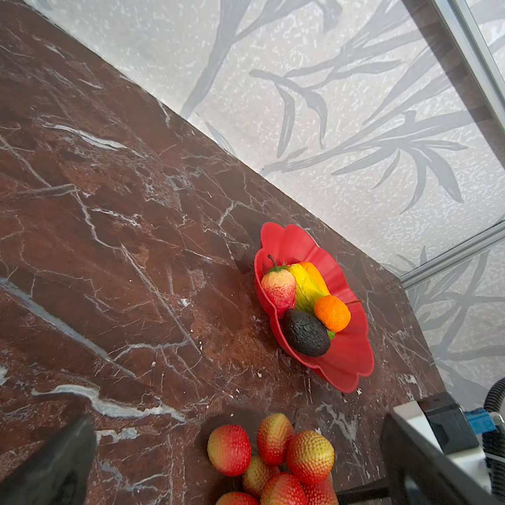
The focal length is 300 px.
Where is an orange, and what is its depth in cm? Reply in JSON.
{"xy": [330, 308], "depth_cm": 44.2}
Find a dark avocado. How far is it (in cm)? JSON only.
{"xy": [304, 330], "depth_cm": 39.0}
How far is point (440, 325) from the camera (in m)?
0.843
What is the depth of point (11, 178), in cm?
28.2
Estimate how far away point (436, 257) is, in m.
0.894
